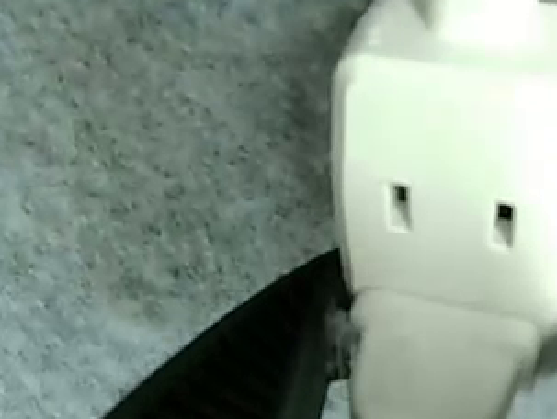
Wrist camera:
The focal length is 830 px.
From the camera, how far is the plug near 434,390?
10.8 centimeters
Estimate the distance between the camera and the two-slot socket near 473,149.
9.7 centimeters
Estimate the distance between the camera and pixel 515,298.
10.6 centimeters
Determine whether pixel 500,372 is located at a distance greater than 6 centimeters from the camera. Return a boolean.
true
